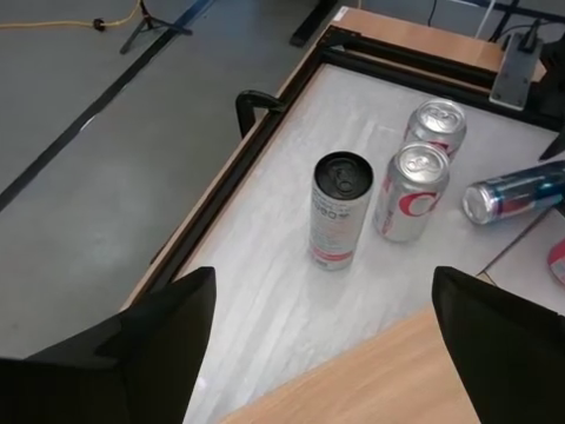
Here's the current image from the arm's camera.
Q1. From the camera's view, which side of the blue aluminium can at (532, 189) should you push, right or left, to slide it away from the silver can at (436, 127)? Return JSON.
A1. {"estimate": "left"}

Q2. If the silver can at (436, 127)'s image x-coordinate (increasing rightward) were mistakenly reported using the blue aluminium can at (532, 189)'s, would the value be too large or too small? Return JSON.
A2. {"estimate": "too large"}

